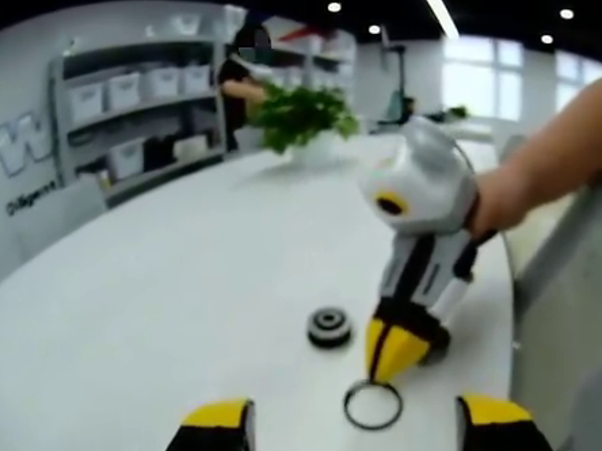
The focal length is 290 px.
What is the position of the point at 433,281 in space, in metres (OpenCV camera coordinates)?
(0.094, 0.039, 0.189)

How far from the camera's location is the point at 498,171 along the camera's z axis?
0.707 feet

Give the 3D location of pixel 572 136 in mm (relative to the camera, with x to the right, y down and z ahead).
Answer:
(244, -99, 171)

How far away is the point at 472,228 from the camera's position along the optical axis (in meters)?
0.201

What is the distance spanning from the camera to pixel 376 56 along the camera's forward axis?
444.1cm

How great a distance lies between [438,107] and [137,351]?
17.063 feet

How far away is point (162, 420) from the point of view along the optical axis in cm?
18.5

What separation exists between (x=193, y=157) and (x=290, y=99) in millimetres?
1708

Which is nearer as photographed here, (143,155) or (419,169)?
(419,169)

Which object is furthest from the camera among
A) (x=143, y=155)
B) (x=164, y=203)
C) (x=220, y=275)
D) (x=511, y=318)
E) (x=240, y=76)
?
(x=143, y=155)

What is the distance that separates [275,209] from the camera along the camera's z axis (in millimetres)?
617

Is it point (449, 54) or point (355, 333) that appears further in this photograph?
point (449, 54)

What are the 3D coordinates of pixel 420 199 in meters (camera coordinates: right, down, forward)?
(0.081, -0.019, 0.186)

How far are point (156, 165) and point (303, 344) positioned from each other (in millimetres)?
2321

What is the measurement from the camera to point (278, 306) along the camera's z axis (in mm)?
313

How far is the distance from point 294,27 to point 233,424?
4383 millimetres

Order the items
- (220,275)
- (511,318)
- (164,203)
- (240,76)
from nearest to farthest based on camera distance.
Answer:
(511,318)
(220,275)
(164,203)
(240,76)

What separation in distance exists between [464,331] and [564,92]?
17.660 feet

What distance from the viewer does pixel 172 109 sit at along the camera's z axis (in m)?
2.447

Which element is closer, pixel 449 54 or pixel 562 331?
pixel 562 331

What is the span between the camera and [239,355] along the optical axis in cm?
25.1

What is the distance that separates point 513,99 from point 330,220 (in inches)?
194.46

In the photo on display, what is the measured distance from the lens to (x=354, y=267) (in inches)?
14.48
